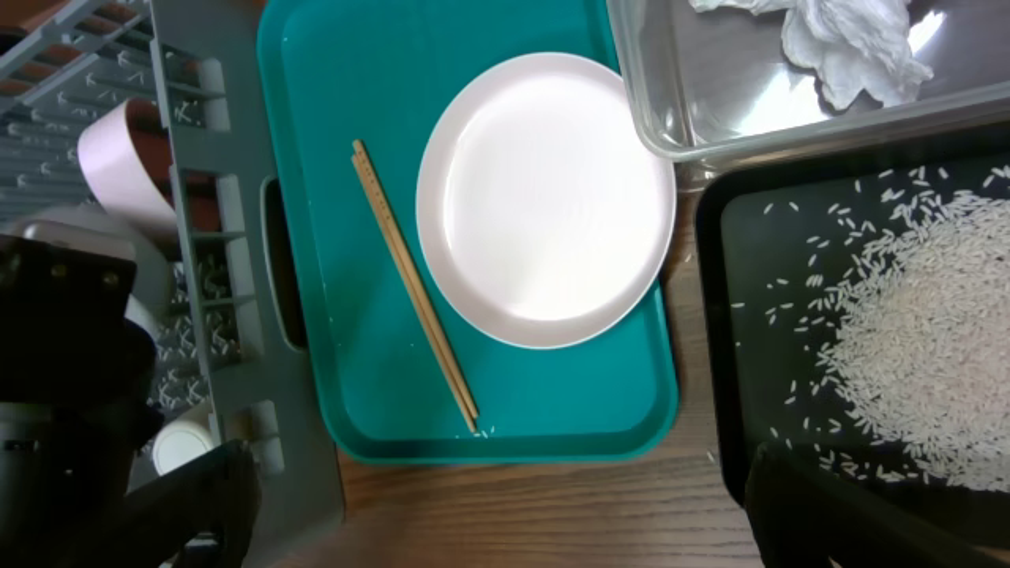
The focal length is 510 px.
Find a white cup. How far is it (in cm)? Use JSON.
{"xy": [180, 445], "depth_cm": 39.1}
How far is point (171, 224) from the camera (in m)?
0.402
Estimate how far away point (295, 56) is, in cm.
44.6
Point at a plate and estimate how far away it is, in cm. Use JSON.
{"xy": [543, 199], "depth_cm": 34.9}
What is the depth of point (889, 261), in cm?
26.3
